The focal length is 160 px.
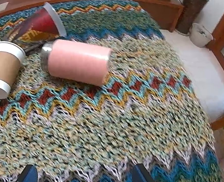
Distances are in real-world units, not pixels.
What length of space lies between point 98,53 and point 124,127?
11.7 cm

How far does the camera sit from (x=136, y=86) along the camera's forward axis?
282 millimetres

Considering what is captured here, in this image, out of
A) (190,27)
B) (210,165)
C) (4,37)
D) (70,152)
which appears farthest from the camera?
(190,27)

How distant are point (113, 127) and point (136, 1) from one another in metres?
1.311

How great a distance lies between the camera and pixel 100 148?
0.218 metres

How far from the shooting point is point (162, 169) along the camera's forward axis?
215mm

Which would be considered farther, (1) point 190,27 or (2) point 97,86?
(1) point 190,27

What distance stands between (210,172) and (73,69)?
296mm

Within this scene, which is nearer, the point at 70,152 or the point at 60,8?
the point at 70,152

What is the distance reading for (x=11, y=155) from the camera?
189mm

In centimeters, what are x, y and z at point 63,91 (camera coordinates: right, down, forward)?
(-7.9, -0.1, 25.4)

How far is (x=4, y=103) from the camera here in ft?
0.744

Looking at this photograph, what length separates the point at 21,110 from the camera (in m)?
0.229

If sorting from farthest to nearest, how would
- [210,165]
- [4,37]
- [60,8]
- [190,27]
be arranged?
[190,27] > [60,8] > [4,37] > [210,165]

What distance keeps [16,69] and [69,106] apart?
116 mm

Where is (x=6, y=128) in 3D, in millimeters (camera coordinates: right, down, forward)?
(-170, 54, 210)

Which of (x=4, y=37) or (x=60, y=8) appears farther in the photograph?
(x=60, y=8)

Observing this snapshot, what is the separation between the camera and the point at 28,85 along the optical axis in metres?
0.256

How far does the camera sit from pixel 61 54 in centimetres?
22.6

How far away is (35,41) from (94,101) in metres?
0.166

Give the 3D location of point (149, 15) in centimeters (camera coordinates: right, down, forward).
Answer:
(11.9, -22.9, 43.1)

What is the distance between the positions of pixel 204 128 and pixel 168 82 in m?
0.112

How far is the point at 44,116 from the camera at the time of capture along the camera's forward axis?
23.2 cm
